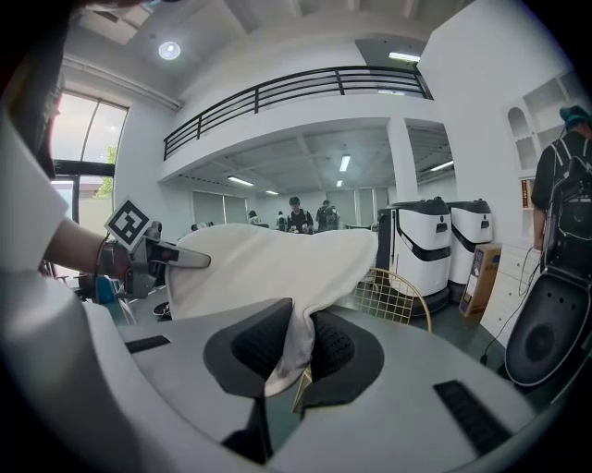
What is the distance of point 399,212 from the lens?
1.11m

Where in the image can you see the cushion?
[290,356]

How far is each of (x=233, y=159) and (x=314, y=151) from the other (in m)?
2.05

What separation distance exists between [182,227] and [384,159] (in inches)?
249.51

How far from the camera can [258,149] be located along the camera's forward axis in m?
2.81

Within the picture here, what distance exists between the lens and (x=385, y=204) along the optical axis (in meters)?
5.81

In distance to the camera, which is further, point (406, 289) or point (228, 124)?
point (228, 124)

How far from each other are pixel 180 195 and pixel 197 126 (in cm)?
224.8

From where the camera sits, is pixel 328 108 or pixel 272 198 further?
pixel 272 198

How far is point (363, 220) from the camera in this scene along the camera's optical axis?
624.1 cm

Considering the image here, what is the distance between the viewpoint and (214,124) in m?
2.30

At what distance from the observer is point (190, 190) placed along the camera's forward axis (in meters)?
3.92

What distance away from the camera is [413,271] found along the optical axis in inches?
38.26

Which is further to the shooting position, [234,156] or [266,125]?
[234,156]

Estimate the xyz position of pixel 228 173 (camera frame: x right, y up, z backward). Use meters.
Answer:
(-2.199, 1.981, -4.063)

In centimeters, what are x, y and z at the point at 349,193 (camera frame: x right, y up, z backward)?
(238.7, 183.8, -594.2)

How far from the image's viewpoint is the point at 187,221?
3.91 meters

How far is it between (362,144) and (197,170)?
4493 mm

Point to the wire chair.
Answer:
(393,290)
